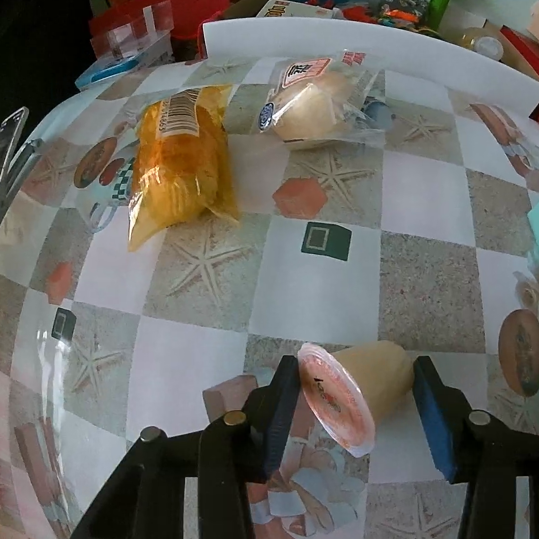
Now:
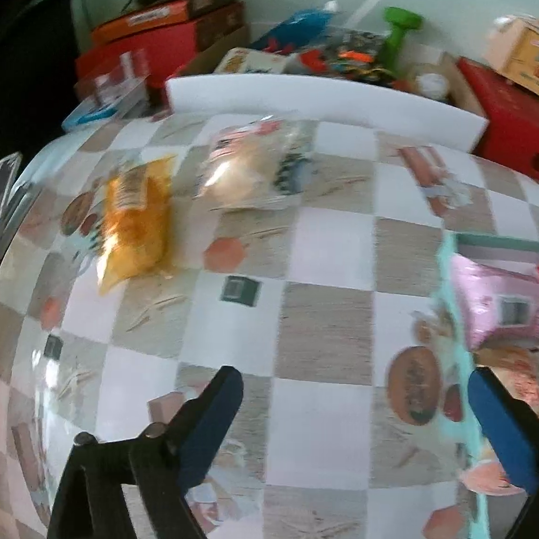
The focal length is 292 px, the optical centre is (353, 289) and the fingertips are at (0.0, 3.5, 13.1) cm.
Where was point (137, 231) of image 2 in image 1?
[188, 161]
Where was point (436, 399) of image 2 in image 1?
out of view
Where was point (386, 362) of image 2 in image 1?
[497, 327]
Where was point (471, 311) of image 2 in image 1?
out of view
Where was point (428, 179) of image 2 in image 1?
[505, 138]
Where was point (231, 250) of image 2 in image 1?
[308, 193]
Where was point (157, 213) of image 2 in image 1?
[212, 144]
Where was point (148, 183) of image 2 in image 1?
[198, 111]
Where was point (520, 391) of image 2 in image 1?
out of view
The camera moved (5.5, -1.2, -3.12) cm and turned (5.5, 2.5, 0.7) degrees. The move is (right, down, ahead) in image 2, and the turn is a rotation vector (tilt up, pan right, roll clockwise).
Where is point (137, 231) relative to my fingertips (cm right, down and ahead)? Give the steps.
Same point in image 1: (188, 161)
Lens distortion: too large to triangulate
Estimated depth ≈ 14.8 cm
Right of the camera ≈ -14.0 cm
Down from the camera ≈ -3.8 cm
Offset = (right, down, depth) − fingertips = (-14.0, -3.8, 14.8) − (0.0, 3.5, 13.1) = (-14.0, -7.3, 1.7) cm
Is that point where the fingertips would close? no
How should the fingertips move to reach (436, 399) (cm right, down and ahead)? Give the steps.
Same point in image 1: out of view, so can't triangulate
Estimated depth ≈ 17.9 cm
Right of the camera ≈ 5.5 cm
Down from the camera ≈ 7.3 cm
Offset = (right, down, depth) − fingertips = (5.5, 7.3, 17.9) − (0.0, 3.5, 13.1) = (5.5, 3.8, 4.8) cm
Is that point where the fingertips would close? no
